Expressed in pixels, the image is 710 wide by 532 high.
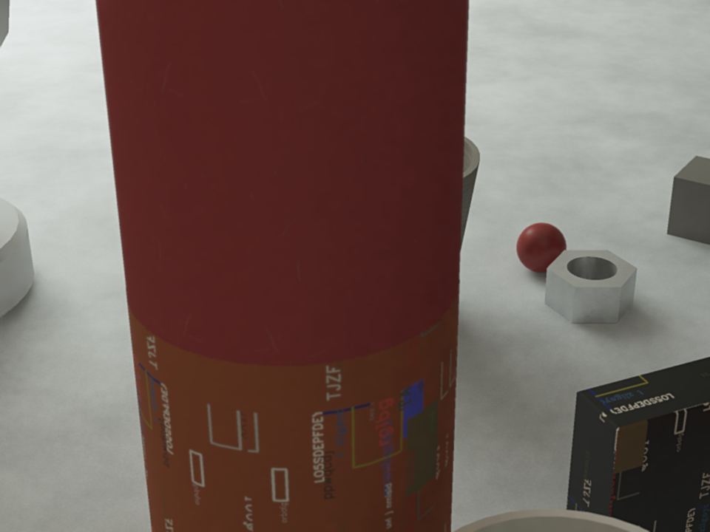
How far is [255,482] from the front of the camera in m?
0.313

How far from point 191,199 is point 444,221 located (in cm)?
6.2

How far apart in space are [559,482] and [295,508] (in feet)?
0.703

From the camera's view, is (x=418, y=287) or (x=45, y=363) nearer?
(x=418, y=287)

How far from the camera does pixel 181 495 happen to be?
1.074ft

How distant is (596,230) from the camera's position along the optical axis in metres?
0.704

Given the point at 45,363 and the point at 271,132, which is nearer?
the point at 271,132

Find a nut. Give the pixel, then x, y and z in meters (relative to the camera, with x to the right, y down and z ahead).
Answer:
(590, 286), at (0.113, 0.010, 0.606)

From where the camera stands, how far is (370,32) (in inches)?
10.38

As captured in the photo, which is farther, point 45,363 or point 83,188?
point 83,188

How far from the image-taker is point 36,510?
0.492 m

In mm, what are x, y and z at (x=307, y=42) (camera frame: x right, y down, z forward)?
(-10, -46, 260)

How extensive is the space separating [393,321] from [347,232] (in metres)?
0.029

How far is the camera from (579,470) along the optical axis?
0.433 meters

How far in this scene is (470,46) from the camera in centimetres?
99.5

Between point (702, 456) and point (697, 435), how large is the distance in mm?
10

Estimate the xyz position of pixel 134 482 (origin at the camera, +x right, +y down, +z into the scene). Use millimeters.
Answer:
(-89, 87, 507)

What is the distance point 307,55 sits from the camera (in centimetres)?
26.1
